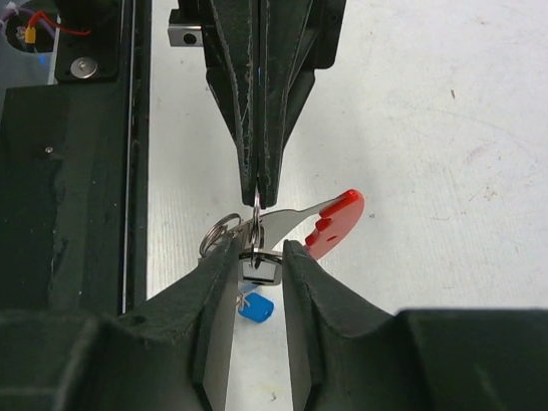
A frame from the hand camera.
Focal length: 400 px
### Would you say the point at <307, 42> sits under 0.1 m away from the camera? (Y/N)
N

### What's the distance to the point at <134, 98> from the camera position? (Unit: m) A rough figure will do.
0.45 m

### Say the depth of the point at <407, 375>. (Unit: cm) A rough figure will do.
3 cm

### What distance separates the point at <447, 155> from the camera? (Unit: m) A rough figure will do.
0.42 m

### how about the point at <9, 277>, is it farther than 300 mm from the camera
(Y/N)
Y

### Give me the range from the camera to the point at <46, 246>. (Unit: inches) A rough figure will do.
15 in

